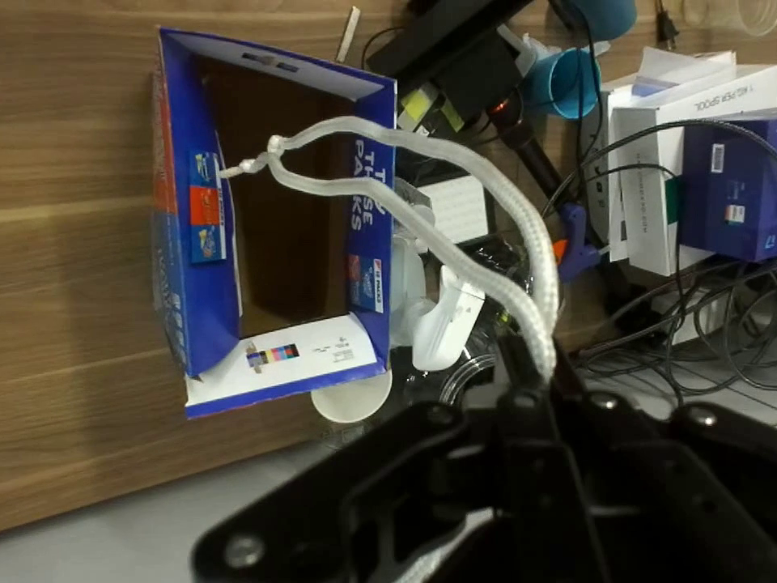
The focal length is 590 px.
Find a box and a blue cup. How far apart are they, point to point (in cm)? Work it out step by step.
Box: at (270, 253), depth ≈ 66.2 cm
Blue cup: at (566, 71), depth ≈ 68.2 cm
Gap across the image ≈ 39.5 cm
Depth gap = 68.2 − 66.2 = 2.0 cm
Total distance = √(gap across the image² + depth gap²) = √(39.5² + 2.0²) = 39.6 cm
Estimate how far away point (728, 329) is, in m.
0.907
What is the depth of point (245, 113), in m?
0.616
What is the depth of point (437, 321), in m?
0.506
